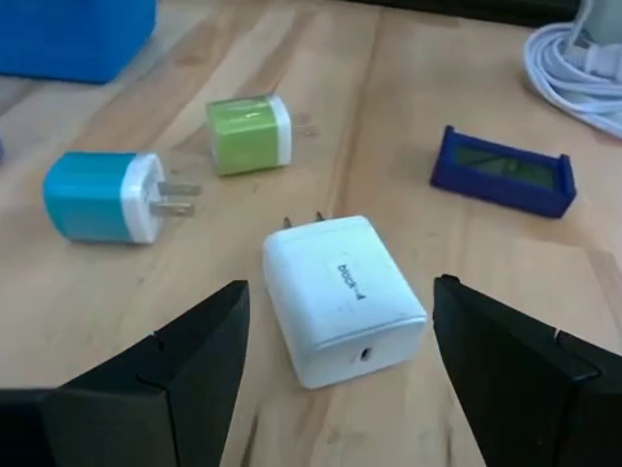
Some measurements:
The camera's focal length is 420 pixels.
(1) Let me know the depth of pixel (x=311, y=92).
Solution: About 0.265 metres
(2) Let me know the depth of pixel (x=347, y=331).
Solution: About 0.113 metres
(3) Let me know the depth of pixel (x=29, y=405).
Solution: About 0.034 metres
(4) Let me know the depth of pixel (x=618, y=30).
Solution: About 0.256 metres
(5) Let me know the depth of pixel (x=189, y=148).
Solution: About 0.213 metres
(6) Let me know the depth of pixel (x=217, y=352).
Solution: About 0.079 metres
